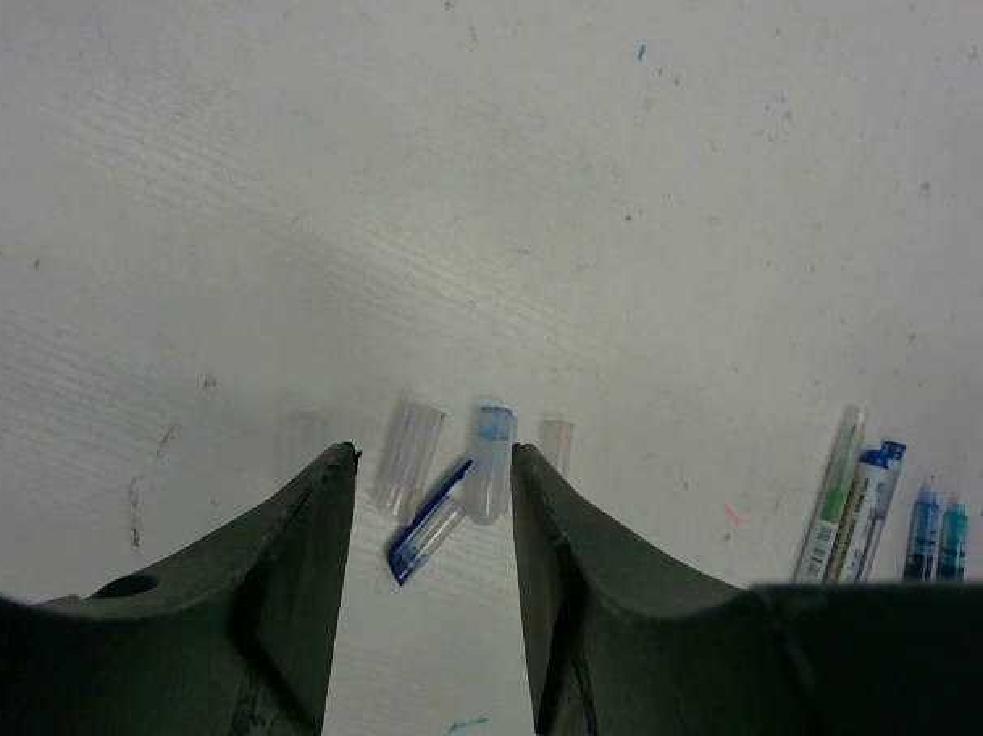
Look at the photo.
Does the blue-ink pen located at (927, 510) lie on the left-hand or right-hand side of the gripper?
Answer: Right.
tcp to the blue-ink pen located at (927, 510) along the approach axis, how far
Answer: 0.061 m.
